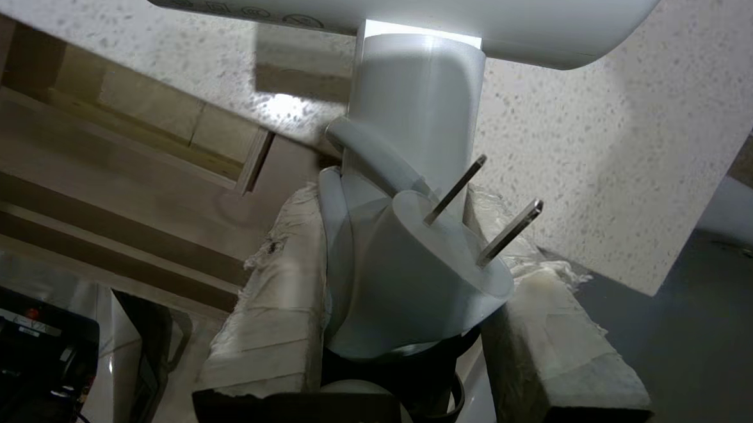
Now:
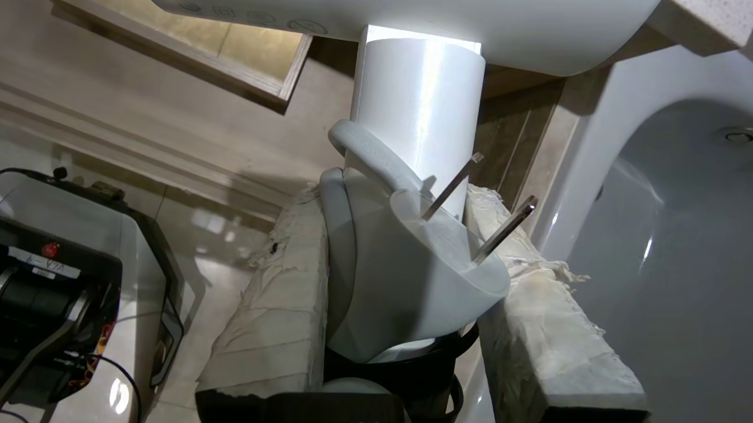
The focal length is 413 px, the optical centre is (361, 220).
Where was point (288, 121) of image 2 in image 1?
[255, 197]
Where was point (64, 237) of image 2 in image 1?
[45, 301]
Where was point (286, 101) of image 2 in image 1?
[248, 188]
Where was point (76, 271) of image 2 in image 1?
[58, 331]
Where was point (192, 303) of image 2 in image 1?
[179, 344]
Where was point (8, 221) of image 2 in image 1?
out of view
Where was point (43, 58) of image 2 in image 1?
[20, 140]
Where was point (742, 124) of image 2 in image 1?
[738, 253]
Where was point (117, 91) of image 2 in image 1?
[90, 169]
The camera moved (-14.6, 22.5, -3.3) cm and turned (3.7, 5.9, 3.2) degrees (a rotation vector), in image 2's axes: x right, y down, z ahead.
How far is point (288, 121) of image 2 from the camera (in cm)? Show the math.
In image 1: (255, 197)
Lens distortion: small
With the camera's turn undone = (255, 197) rotated by (-3.7, -5.9, -3.2) degrees = (208, 231)
Shift in y = 231 - 121 = 110 px
Pixels from centre = 231 - 220 = 11 px
Depth = (focal length · move down - pixels from centre · move ahead) / shift = (413 · 22.5 - 11 · (-3.3)) / 110 = (9292.5 - (-36.3)) / 110 = 9328.8 / 110 = 84.8 cm
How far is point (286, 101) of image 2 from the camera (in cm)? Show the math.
In image 1: (248, 188)
Lens distortion: small
With the camera's turn undone = (248, 188) rotated by (-3.7, -5.9, -3.2) degrees = (200, 222)
Shift in y = 222 - 101 = 121 px
Pixels from centre = 222 - 220 = 2 px
Depth = (focal length · move down - pixels from centre · move ahead) / shift = (413 · 22.5 - 2 · (-3.3)) / 121 = (9292.5 - (-6.6)) / 121 = 9299.1 / 121 = 76.9 cm
